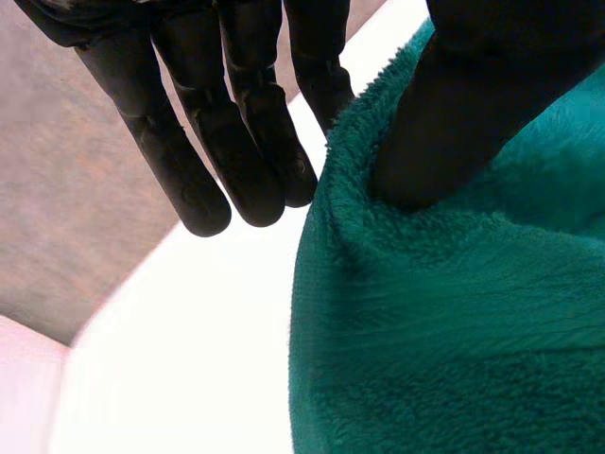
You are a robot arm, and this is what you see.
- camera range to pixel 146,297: 19.5 in
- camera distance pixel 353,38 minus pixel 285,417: 17.9 in
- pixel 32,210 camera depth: 21.1 in
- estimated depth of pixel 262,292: 12.4 in
